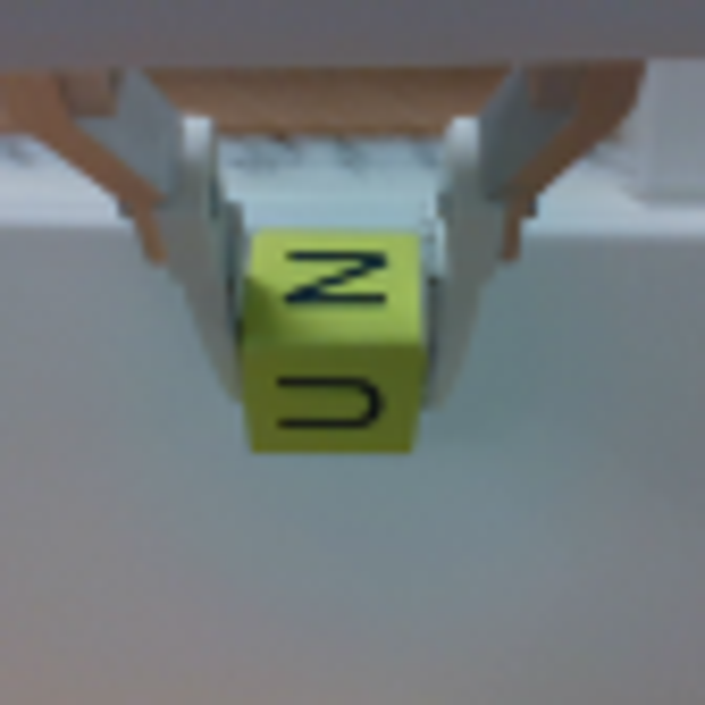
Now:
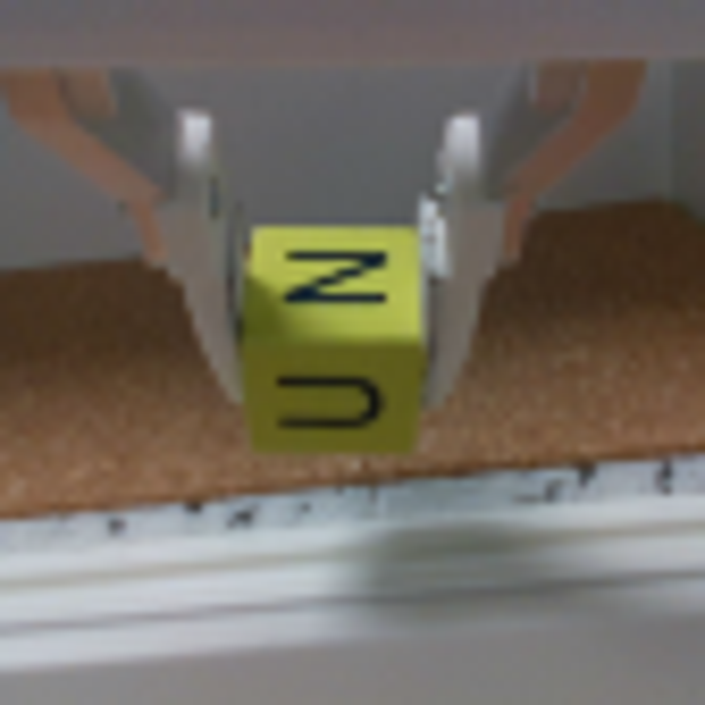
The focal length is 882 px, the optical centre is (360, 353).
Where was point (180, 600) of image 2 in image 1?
out of view
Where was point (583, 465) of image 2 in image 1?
[286, 140]
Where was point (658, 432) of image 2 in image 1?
[357, 125]
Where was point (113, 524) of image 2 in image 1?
out of view
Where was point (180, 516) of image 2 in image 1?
out of view
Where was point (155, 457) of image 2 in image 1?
out of view
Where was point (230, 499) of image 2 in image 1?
[4, 136]
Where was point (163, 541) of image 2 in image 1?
out of view
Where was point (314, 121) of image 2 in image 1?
out of view
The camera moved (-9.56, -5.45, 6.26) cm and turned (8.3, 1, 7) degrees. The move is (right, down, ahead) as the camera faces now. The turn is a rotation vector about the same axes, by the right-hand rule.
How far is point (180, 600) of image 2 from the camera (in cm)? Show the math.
Match in image 1: out of view, so can't triangulate
Depth by eye: about 22.1 cm
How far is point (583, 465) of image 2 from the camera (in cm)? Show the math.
Match in image 1: (286, 140)
Lens distortion: small
Corrected for the turn = (286, 140) rotated by (-8.3, -1, -7) degrees = (255, 282)
Disparity in x = 255 - 583 = -328 px
Pixels from centre = 255 - 360 = -105 px
Depth = (focal length * move right - pixels from centre * move ahead) / disparity = (882 * (-9.56) - (-105) * 6.26) / (-328) = (-8431.92 - (-657.3)) / (-328) = -7774.62 / (-328) = 23.7 cm
